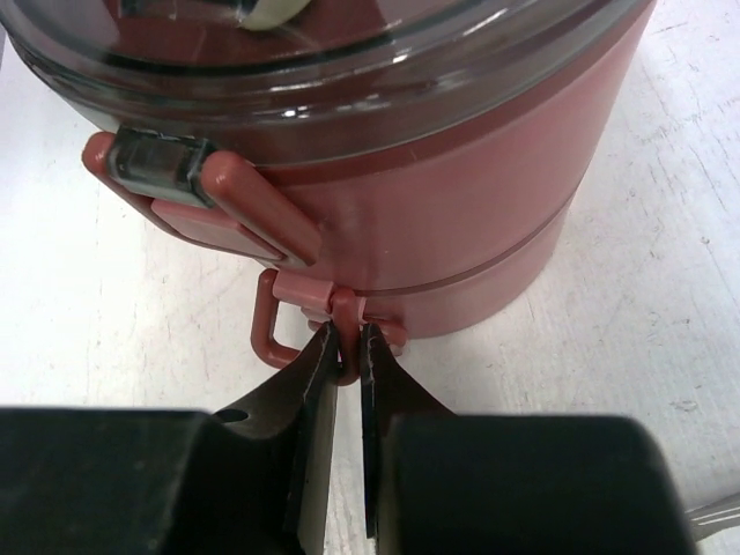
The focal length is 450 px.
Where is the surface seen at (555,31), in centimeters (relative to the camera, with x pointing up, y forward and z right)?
(3.8, 6.8, 2.8)

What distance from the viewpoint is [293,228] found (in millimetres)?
88

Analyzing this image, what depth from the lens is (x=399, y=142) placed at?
0.248ft

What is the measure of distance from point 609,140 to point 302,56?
7.59 inches

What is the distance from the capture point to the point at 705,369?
172 millimetres

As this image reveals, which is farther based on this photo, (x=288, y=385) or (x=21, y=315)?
(x=21, y=315)

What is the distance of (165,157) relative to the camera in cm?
7.5

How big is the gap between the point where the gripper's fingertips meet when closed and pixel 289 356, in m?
0.03

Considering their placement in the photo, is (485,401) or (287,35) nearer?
(287,35)

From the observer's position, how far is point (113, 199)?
26.4 cm

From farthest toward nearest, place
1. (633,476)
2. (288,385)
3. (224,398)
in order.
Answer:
(224,398)
(288,385)
(633,476)

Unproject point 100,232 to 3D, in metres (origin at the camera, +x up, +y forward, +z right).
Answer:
(0.030, 0.258, -0.155)

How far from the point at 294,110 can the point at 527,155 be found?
0.150 ft

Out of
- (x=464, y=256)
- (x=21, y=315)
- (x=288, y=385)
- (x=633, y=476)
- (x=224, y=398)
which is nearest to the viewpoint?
(x=633, y=476)

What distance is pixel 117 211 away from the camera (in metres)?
0.26

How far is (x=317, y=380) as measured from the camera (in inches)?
3.99

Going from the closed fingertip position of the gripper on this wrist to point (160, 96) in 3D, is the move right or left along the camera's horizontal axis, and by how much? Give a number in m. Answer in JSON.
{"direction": "left", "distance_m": 0.028}

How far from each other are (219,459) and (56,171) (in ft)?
1.03

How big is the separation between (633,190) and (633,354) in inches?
2.94

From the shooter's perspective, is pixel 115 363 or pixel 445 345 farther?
pixel 115 363

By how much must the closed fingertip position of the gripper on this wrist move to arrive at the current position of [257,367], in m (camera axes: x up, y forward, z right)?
(-0.022, 0.061, -0.046)

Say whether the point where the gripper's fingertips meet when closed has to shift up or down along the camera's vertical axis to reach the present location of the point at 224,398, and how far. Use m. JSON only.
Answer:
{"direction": "down", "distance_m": 0.036}

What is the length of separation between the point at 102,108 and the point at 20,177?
279 millimetres

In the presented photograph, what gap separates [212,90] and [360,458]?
15.8cm

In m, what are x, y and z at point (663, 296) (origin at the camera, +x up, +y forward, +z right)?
(-0.005, 0.184, 0.120)

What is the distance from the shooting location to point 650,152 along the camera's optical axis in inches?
8.08

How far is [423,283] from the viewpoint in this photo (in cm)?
13.2
